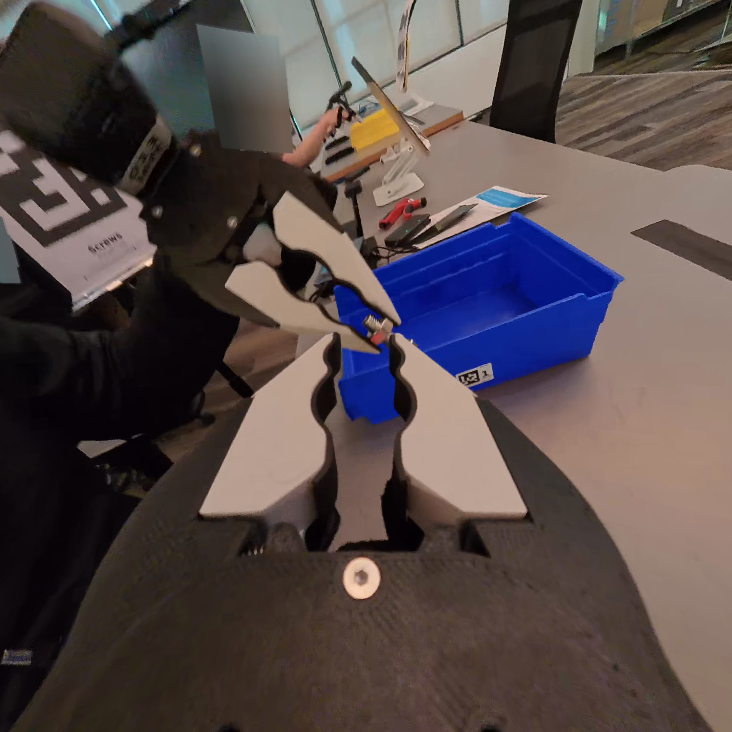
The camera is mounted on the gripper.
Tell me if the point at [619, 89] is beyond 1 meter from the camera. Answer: Yes.
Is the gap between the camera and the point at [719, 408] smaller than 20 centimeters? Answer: No.
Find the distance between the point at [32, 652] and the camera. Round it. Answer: 21 centimeters.
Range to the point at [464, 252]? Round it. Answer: 45 centimeters.
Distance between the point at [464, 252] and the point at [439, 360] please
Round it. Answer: 22 centimeters.
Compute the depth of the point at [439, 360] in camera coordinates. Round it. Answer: 32 centimeters.
